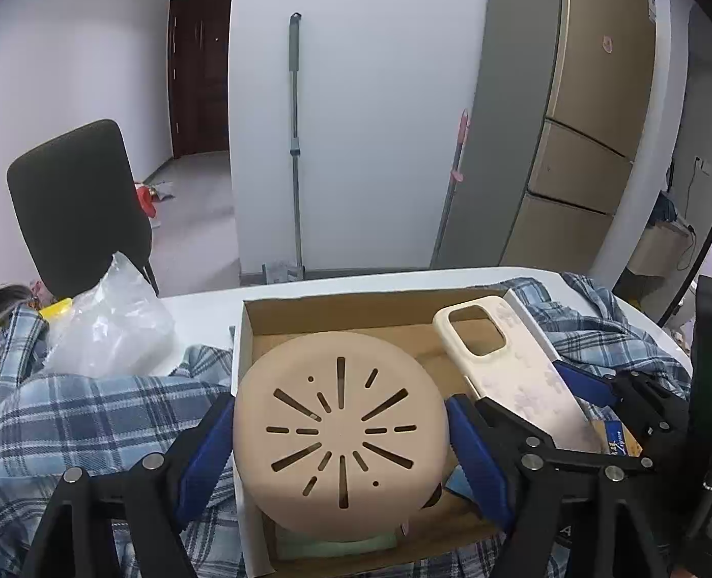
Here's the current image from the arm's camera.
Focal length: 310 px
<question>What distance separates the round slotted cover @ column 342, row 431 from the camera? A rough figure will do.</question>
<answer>96 mm</answer>
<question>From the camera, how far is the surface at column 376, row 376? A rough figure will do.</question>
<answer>108 mm</answer>
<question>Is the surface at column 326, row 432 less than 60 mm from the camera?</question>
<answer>no</answer>
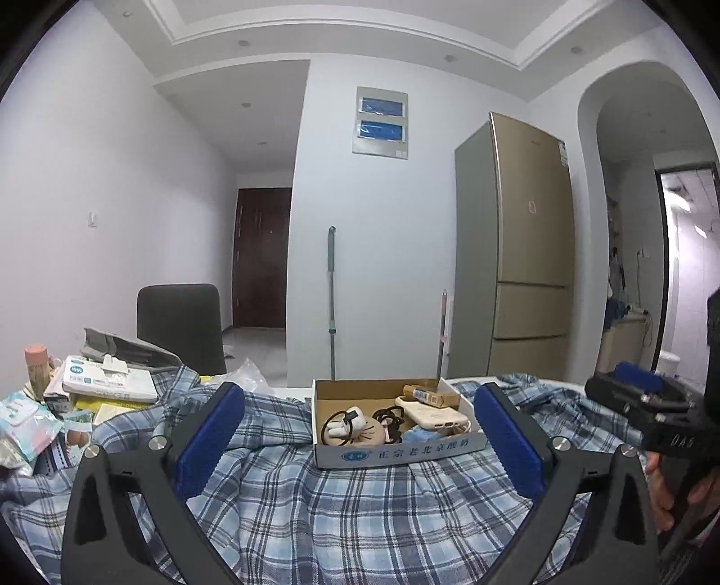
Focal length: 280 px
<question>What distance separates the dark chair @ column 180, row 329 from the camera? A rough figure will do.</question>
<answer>885 mm</answer>
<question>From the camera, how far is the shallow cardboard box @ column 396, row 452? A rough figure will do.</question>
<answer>300 mm</answer>
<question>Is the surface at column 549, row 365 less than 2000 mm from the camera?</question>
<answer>yes</answer>
